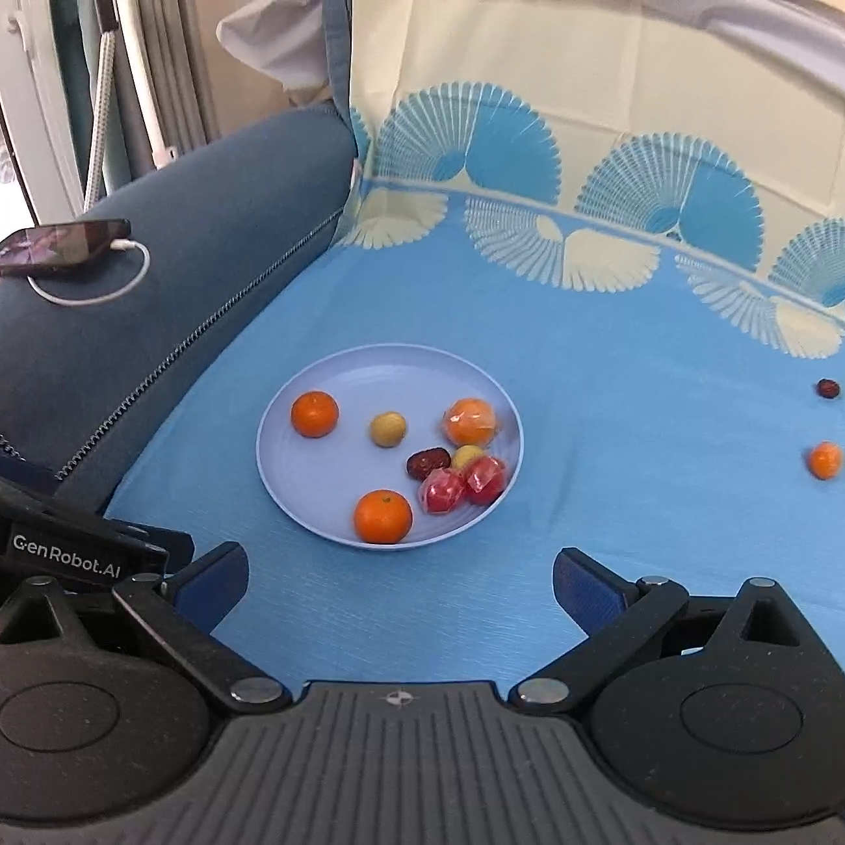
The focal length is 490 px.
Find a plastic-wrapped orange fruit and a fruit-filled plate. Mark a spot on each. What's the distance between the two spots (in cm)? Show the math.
Plastic-wrapped orange fruit: at (468, 424), depth ≈ 35.9 cm
Fruit-filled plate: at (385, 447), depth ≈ 37.7 cm
Difference in the image plane ≈ 6.5 cm
Depth difference = 37.7 - 35.9 = 1.8 cm
Distance = sqrt(difference in the image plane^2 + depth difference^2) = sqrt(6.5^2 + 1.8^2) = 6.7 cm
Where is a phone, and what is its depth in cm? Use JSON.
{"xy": [42, 250], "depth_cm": 30.8}
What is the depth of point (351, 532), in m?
0.328
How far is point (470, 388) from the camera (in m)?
0.404
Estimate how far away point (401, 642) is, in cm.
27.8
